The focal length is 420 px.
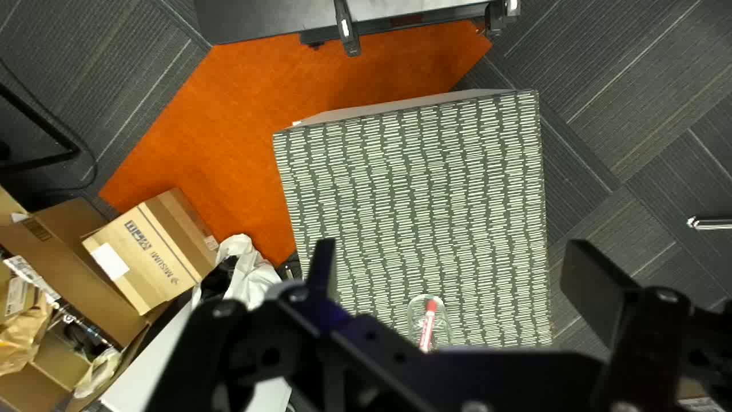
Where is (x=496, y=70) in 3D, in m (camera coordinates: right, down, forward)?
(0.378, -0.407, 1.252)

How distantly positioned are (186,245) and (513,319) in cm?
93.5

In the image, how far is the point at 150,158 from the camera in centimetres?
132.6

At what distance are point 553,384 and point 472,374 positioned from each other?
0.017m

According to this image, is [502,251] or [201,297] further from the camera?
[201,297]

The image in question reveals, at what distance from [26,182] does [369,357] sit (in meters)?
1.686

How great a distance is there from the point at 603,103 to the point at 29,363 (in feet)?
5.647

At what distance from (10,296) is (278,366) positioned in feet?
4.075

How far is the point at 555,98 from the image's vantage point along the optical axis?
50.58 inches

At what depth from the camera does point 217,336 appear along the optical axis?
0.097 m

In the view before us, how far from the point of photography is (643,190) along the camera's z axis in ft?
4.506

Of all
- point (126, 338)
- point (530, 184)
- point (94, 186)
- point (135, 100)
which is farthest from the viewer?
point (94, 186)

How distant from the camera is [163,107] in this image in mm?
1274

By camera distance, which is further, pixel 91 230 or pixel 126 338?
pixel 91 230

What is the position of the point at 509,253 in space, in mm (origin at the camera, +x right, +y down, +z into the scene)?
(269, 89, 809)

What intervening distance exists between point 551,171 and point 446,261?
745 millimetres

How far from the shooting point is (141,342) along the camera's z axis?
4.082 ft

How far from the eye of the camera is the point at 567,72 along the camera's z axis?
1253 millimetres

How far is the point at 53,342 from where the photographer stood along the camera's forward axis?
1107 mm

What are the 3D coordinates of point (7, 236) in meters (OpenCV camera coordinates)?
(-0.870, 0.071, 1.008)

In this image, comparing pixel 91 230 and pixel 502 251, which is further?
pixel 91 230

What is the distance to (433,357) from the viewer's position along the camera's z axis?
83 millimetres

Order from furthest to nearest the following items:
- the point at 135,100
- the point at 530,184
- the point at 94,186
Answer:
the point at 94,186, the point at 135,100, the point at 530,184
